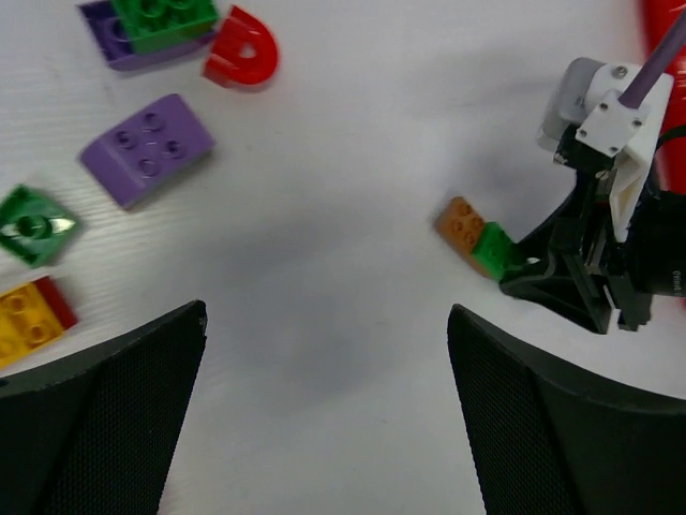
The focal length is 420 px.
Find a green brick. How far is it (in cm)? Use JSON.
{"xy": [155, 24], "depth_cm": 21.6}
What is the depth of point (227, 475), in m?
0.278
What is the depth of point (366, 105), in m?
0.304
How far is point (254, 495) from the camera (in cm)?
28.6
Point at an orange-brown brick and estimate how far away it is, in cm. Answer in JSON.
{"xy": [461, 224], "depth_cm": 31.3}
